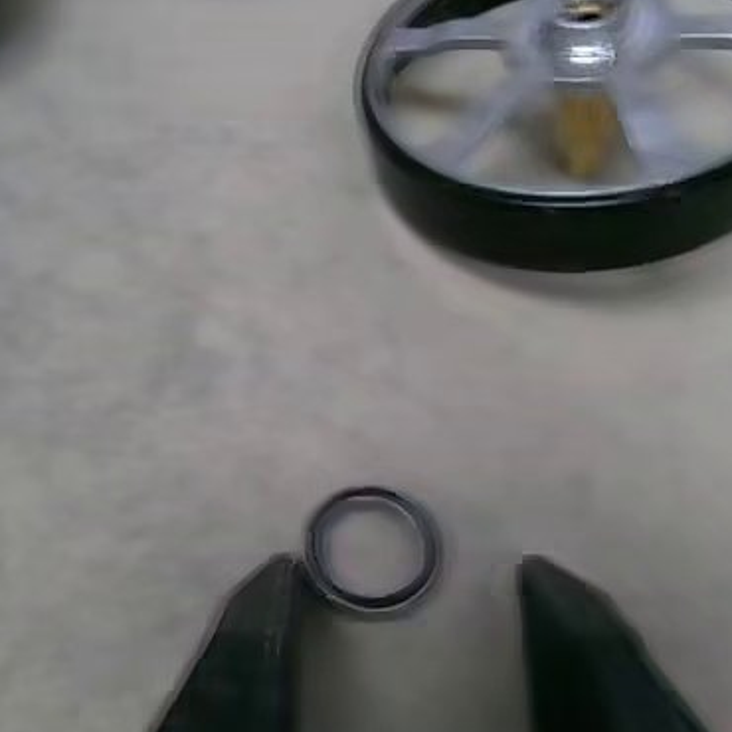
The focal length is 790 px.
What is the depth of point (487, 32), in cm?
13.4
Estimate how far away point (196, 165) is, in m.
0.148
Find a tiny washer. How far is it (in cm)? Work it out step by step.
Pixel: (368, 497)
Opposite edges: (305, 550), (440, 550)
Size in pixels = 440 − 305 = 135 px
Physical size ≈ 1.9 cm
Distance from the camera = focal length × physical size / size in pixels = 790 × 1.9 / 135 = 11.1 cm
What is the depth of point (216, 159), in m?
0.149
